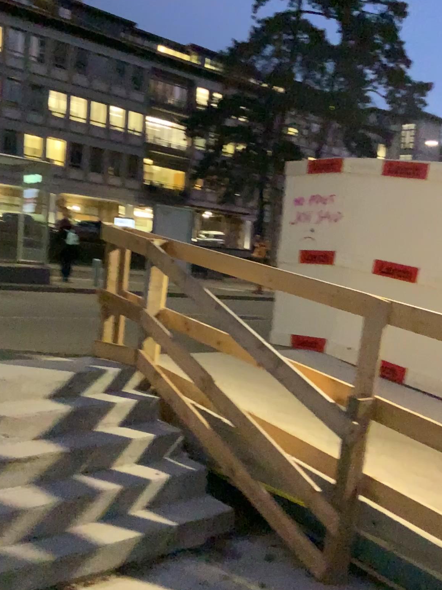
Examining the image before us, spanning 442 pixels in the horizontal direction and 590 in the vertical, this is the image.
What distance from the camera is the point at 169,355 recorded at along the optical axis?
14.1ft

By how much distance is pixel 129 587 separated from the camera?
2974 millimetres

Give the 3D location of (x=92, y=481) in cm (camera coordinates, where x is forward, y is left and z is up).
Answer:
(351, 74, -107)

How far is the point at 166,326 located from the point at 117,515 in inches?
54.6

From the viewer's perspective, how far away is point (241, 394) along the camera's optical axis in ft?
12.6

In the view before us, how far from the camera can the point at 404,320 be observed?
306cm

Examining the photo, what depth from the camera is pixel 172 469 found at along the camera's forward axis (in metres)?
3.86

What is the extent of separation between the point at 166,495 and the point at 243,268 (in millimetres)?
1475

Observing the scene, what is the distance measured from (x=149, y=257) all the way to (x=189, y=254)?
32 centimetres

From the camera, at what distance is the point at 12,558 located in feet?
9.57

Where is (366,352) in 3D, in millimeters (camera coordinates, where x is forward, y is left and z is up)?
(3147, -762, -298)

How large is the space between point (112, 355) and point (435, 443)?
2.56 meters

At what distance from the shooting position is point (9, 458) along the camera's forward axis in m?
3.42

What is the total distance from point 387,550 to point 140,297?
2.48 metres

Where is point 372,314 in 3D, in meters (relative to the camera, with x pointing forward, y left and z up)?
(3.13, -0.79, -0.10)

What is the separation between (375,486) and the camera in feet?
10.7

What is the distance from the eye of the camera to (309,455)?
3566 millimetres

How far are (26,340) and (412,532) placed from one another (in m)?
2.91
